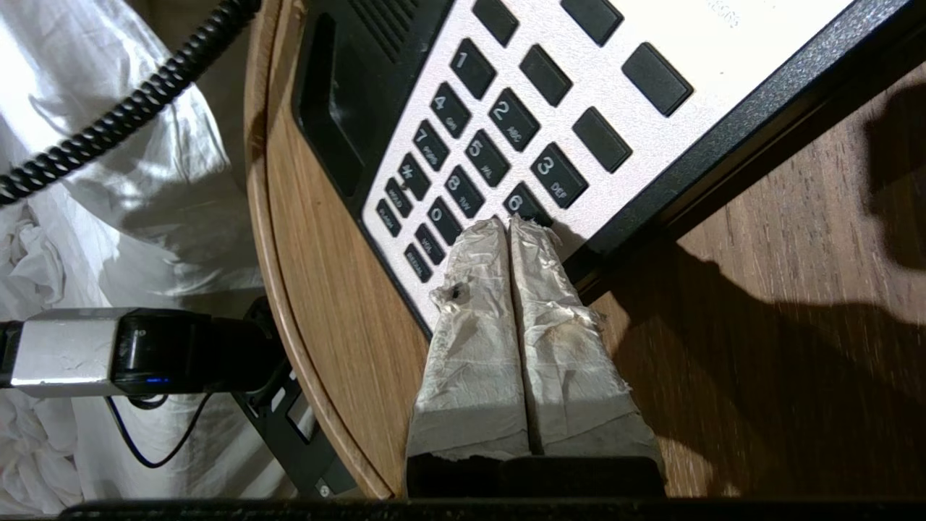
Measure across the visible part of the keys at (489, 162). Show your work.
Actual span ≈ 1.5 cm
Opposite edges: (472, 139), (502, 178)
Span in the image = √((502 − 472)² + (178 − 139)²) = 49 px
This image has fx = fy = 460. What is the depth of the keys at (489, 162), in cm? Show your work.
Depth = focal length × actual span ÷ span in the image = 460 × 1.5 ÷ 49 = 14.1 cm
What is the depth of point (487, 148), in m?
0.132
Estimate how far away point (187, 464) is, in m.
0.797
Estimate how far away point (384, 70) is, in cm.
15.5
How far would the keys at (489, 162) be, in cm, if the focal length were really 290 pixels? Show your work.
Depth = focal length × actual span ÷ span in the image = 290 × 1.5 ÷ 49 = 8.9 cm
